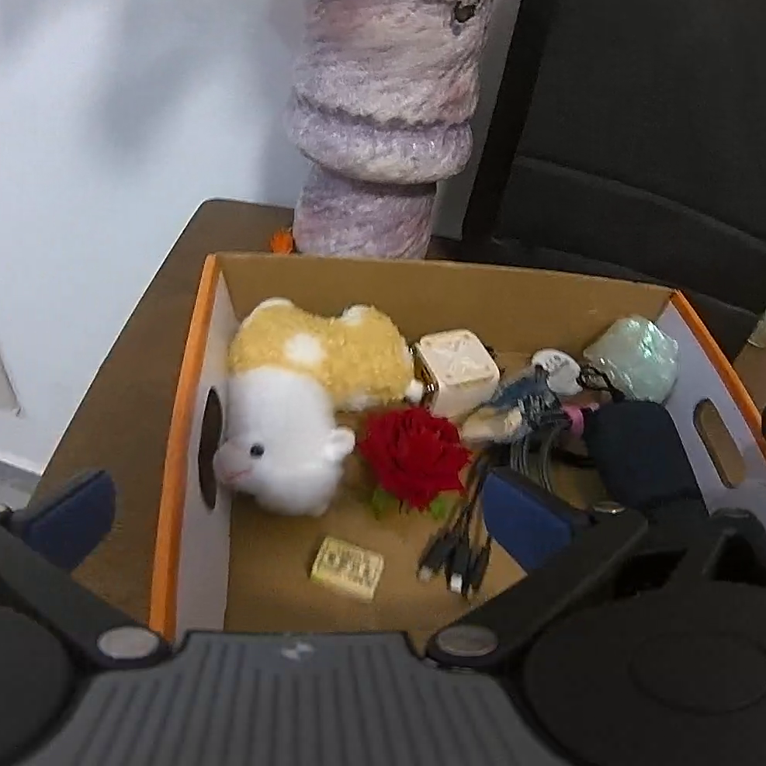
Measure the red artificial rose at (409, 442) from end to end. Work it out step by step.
Physical size ~ 5.0 cm
Edges: (392, 410), (436, 495)
Size in pixels = sqrt((436 - 392)**2 + (495 - 410)**2) = 96 px
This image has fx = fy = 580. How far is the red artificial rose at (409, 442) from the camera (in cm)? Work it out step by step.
Distance = focal length * physical size / size in pixels = 580 * 5.0 / 96 = 30.2 cm
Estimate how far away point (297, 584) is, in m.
0.25
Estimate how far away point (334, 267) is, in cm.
33.2
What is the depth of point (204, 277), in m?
0.31
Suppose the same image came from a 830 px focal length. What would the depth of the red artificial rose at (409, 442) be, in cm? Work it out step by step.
Distance = focal length * physical size / size in pixels = 830 * 5.0 / 96 = 43.2 cm
